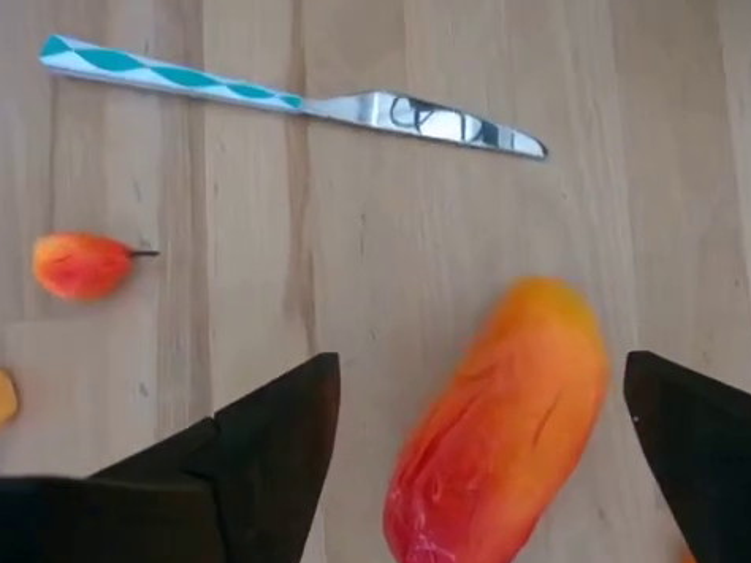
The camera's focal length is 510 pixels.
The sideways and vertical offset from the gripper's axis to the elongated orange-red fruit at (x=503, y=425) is 12 millimeters right and 46 millimeters down.
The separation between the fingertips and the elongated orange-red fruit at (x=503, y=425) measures 65 millimeters.
